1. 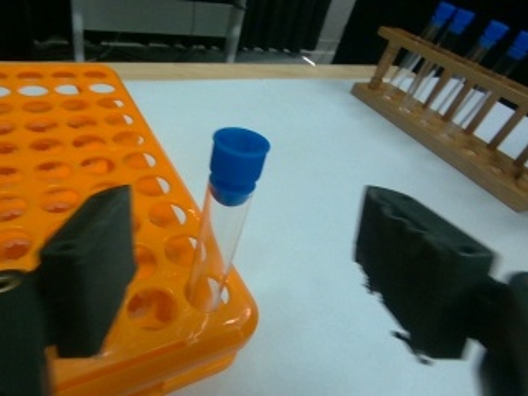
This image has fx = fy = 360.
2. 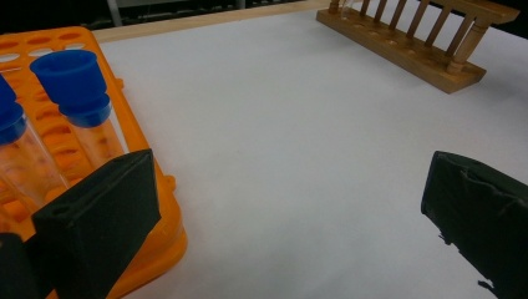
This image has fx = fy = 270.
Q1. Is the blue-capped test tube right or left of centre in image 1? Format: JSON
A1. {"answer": "right"}

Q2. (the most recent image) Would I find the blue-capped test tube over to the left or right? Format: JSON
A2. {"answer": "left"}

